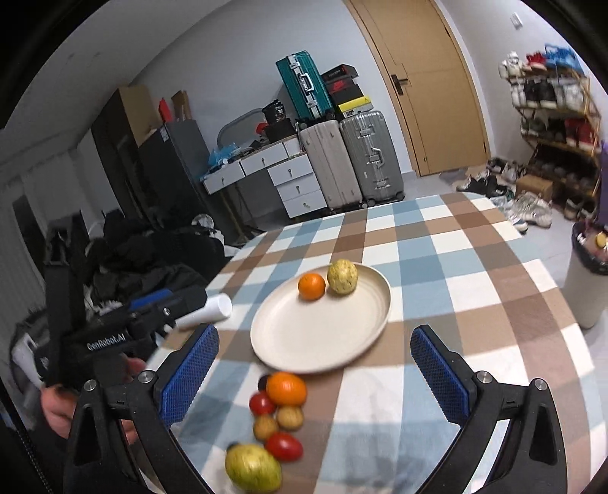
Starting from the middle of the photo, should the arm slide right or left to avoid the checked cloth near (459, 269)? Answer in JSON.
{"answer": "left"}
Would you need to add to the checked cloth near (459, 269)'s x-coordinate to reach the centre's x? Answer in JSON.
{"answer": "no"}
